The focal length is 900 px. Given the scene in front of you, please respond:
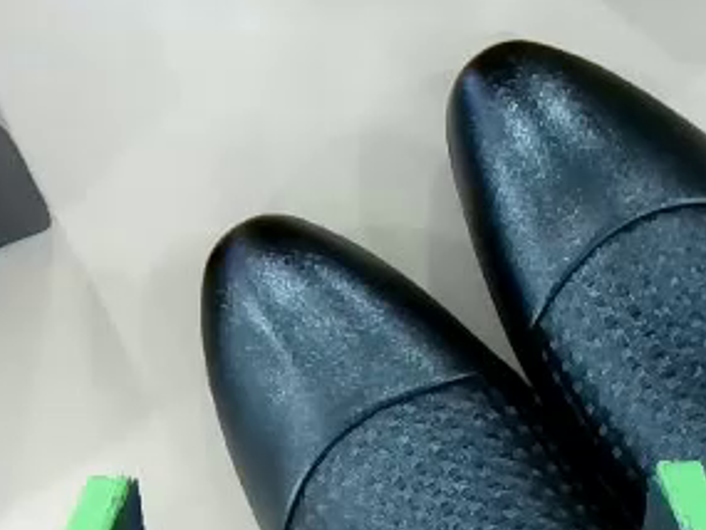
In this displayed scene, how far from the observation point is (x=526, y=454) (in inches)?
7.65

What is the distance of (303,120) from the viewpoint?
10.37 inches

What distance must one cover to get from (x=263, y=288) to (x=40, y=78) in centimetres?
11.8

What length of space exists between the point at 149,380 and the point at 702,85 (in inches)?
7.30

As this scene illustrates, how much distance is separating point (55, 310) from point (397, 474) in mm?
129

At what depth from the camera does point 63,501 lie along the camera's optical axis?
262mm

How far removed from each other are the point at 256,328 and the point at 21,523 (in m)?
0.11

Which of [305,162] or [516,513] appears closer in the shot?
[516,513]

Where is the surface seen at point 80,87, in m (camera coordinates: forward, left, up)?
(0.275, 0.087, 0.056)

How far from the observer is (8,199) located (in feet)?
0.82

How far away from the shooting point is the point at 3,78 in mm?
279

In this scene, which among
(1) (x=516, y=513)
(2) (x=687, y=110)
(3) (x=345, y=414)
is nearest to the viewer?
(1) (x=516, y=513)

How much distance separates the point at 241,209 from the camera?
0.864 ft

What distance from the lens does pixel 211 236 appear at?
0.865 feet

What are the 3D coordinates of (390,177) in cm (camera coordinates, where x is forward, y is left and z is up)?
(25.8, -1.1, 2.5)

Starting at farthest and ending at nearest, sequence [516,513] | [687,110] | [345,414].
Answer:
1. [687,110]
2. [345,414]
3. [516,513]

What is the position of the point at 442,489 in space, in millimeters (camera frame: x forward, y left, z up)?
(192, -19, -49)

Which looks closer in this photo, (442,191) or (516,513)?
(516,513)

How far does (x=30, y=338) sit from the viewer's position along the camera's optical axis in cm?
26.9

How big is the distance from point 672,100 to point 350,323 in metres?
0.12

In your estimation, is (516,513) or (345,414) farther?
(345,414)

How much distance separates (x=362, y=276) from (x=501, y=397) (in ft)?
0.15

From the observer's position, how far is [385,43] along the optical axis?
0.26 m
